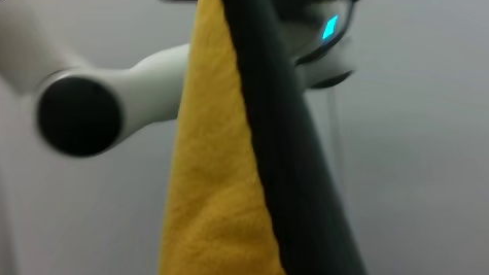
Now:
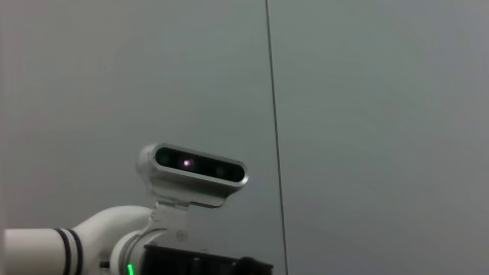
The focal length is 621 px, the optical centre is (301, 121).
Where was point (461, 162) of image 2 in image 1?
out of view
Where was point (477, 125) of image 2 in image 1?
out of view
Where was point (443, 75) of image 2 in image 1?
out of view
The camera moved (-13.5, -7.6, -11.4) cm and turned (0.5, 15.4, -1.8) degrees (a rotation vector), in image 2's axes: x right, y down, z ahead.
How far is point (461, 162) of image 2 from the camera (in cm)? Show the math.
Match in image 1: out of view, so can't triangulate
Depth by eye ~ 95.6 cm
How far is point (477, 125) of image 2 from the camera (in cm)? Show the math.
Match in image 1: out of view, so can't triangulate
Depth by eye ~ 96.5 cm
